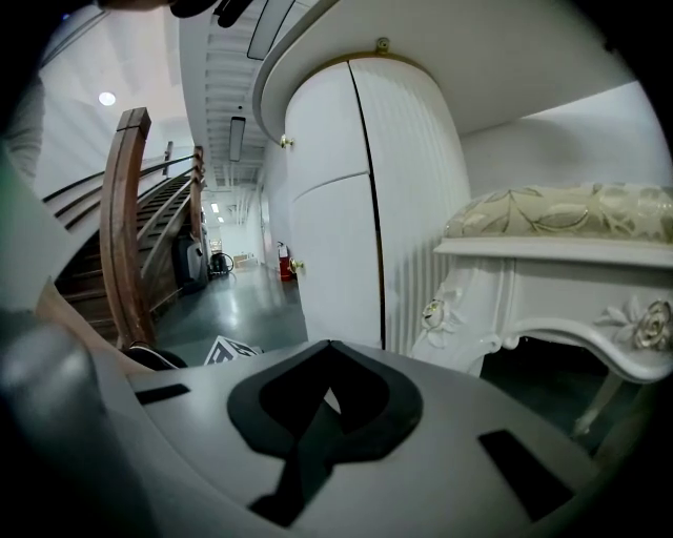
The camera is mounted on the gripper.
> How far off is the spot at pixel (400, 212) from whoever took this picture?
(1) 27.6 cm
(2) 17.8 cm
2
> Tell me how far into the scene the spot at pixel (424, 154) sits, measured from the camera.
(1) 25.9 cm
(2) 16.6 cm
2
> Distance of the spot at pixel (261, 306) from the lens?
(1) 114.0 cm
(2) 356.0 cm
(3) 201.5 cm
1
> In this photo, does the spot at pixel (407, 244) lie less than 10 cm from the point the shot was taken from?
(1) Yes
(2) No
2
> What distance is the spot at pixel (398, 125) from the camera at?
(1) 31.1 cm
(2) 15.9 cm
2
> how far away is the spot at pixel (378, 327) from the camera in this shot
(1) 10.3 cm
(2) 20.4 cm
2
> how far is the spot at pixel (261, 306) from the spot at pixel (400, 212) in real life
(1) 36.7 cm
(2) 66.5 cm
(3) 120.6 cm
3
